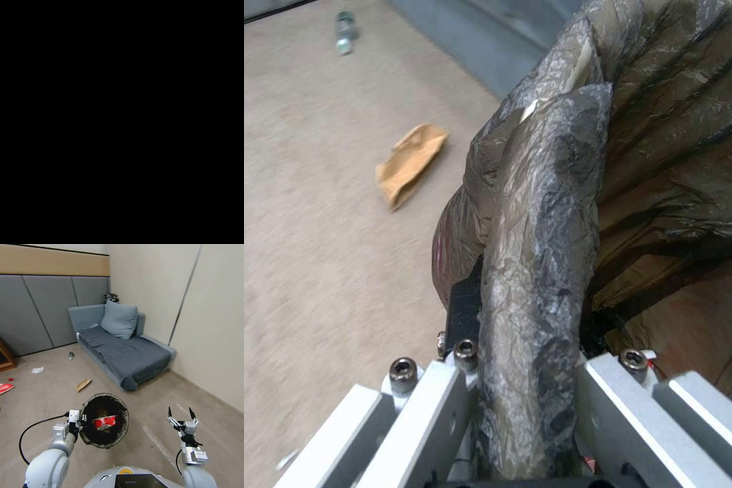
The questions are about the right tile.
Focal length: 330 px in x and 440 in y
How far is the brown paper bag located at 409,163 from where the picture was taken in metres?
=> About 0.72 m.
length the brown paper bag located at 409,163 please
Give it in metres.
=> About 0.20 m.
